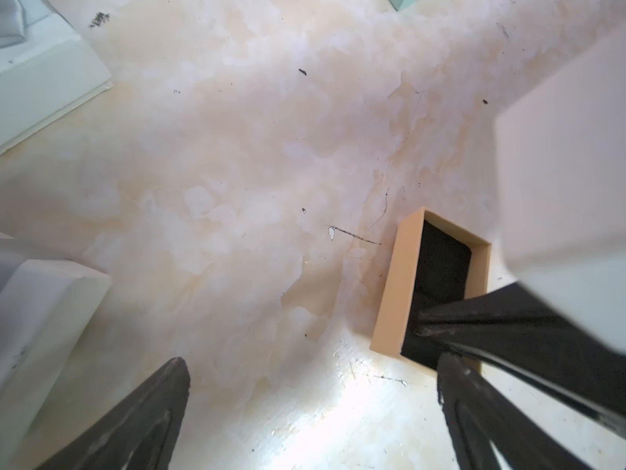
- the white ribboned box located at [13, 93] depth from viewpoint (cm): 11
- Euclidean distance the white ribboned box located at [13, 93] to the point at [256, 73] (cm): 12
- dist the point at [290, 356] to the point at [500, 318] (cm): 10
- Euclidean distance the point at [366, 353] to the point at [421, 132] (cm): 15
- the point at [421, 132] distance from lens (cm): 19
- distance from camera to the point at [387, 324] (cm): 15
